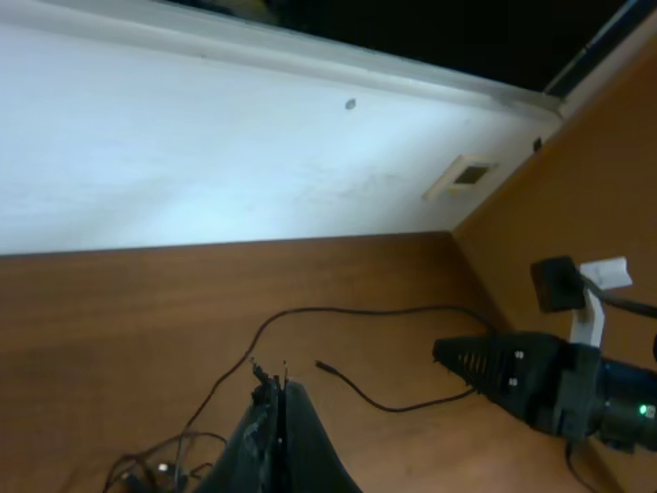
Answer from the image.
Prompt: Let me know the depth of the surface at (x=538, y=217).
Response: 104.8 centimetres

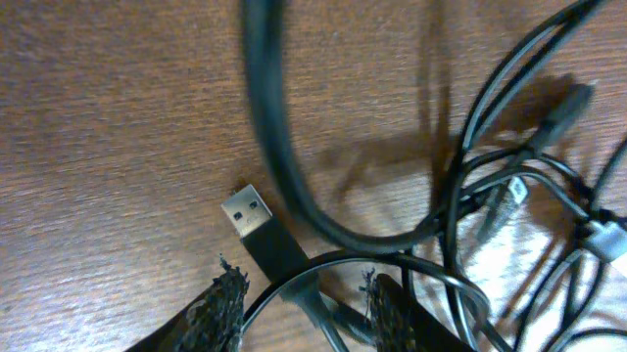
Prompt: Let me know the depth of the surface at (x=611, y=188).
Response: 13.7 centimetres

